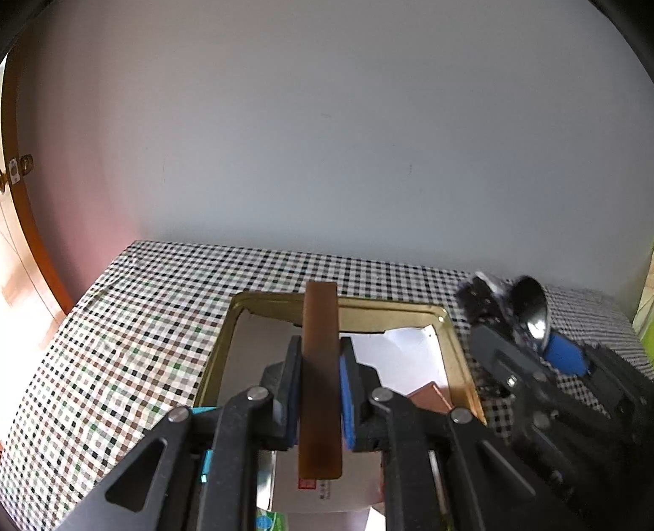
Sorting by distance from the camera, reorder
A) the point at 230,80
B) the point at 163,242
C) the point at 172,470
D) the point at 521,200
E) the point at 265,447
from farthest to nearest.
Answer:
the point at 163,242, the point at 521,200, the point at 230,80, the point at 265,447, the point at 172,470

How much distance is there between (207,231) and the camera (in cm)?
40.0

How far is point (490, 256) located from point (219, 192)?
43.7cm

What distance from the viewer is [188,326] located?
9.75 inches

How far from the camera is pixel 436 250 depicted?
1.212ft

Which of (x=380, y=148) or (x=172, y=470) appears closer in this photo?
(x=172, y=470)

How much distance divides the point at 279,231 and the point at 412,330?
238mm

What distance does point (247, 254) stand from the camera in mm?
370

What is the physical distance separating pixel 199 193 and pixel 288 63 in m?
0.236

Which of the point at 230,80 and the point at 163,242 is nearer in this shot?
the point at 230,80

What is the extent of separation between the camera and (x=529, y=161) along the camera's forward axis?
0.864 feet

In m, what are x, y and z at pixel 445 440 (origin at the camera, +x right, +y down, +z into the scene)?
(0.036, 0.051, 0.058)

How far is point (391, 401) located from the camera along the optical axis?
0.237ft

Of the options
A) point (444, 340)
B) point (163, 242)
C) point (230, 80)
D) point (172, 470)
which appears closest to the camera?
point (172, 470)

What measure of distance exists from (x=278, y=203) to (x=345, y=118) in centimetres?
15.3

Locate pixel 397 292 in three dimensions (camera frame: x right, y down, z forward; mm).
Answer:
(91, 34, 327)

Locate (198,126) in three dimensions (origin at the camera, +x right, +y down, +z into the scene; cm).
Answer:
(-18.3, -20.4, 30.0)

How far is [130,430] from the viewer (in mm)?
140

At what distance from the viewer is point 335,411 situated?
0.296 ft

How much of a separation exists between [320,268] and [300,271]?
27 mm

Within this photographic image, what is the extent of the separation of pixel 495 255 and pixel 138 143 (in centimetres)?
62.4

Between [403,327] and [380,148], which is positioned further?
[380,148]

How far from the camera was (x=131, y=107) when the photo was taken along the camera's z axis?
27.6cm
